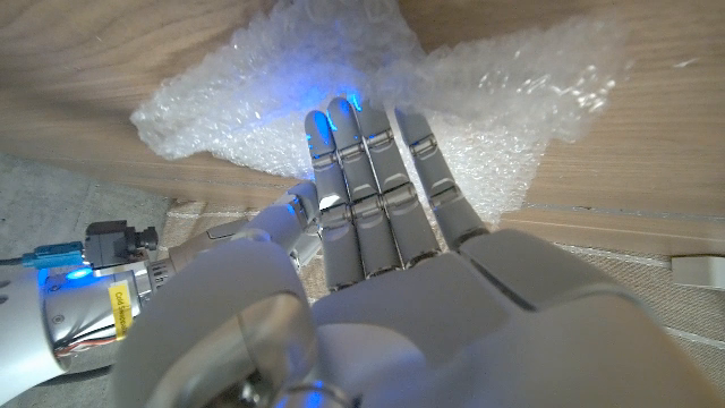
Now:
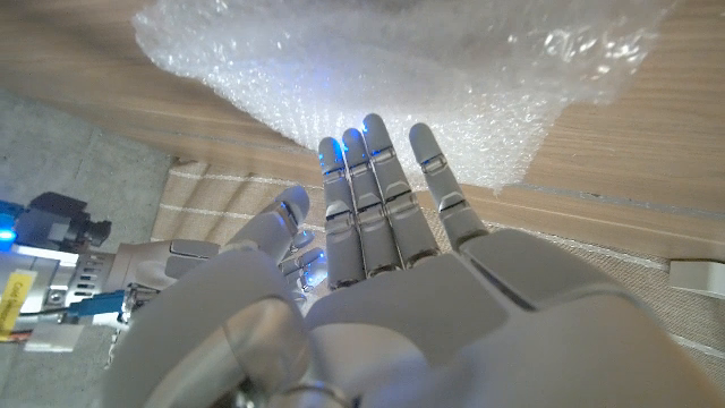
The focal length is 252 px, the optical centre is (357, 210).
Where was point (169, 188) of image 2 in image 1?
[168, 230]
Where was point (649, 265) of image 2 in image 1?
[651, 264]
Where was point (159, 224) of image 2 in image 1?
hidden
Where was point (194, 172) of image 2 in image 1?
[192, 212]
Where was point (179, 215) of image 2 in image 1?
hidden
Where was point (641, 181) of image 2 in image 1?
[628, 194]
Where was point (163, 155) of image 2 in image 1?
[161, 198]
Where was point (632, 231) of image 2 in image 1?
[629, 235]
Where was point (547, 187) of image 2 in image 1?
[540, 203]
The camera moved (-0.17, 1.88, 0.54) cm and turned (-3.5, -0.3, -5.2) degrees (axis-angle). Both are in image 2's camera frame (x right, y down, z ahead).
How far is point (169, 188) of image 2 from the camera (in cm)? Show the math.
Match in image 1: (168, 230)
Lens distortion: small
Without the rotation = (168, 230) rotated by (3.5, 0.3, 5.2) degrees = (170, 197)
Shift in y = 197 - 188 = 9 px, too small to triangulate
Depth by eye ≈ 85.8 cm
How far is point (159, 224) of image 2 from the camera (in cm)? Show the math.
Match in image 1: hidden, so can't triangulate
Depth by eye ≈ 85.2 cm
